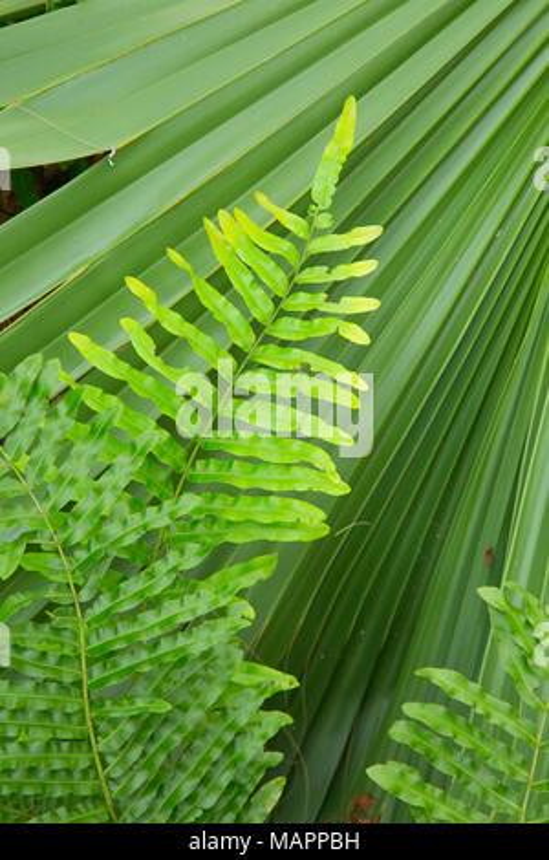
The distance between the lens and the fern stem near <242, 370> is 79.9 cm.
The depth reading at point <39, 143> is 80.1 cm.
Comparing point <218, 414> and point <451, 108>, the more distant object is point <451, 108>.
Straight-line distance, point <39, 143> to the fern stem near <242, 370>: 21.2 cm.
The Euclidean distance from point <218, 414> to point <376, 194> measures 29.3 cm.
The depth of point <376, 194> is 93.4 cm.
